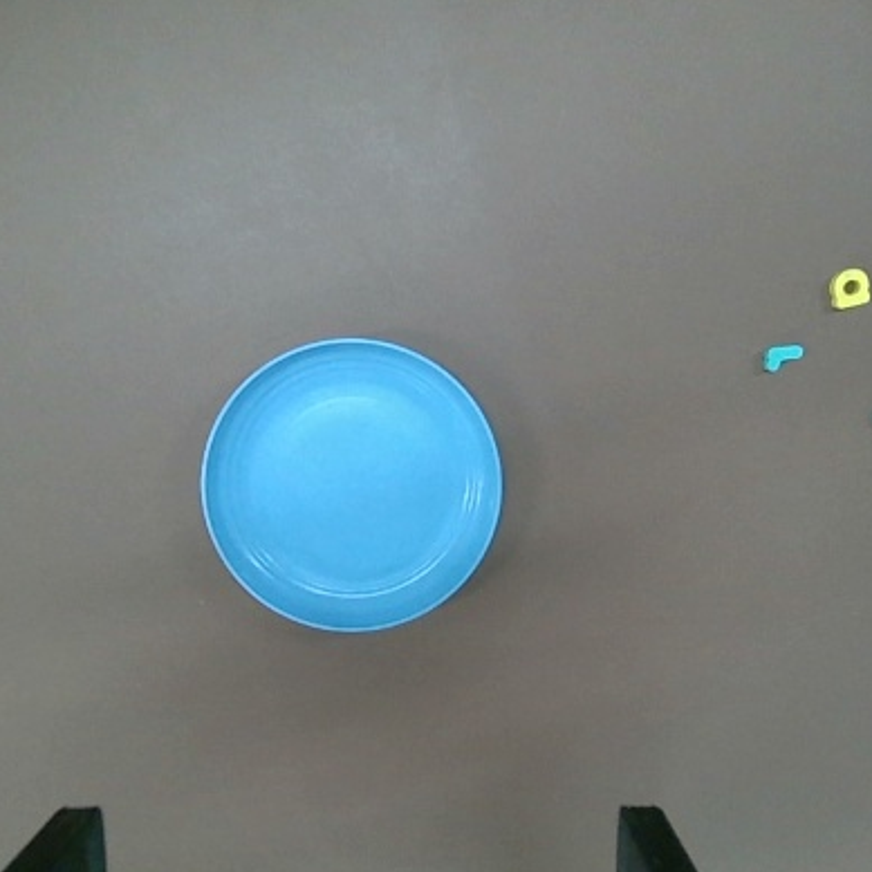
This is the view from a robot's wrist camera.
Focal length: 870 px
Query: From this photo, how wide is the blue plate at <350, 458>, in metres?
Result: Maybe 0.197 metres.
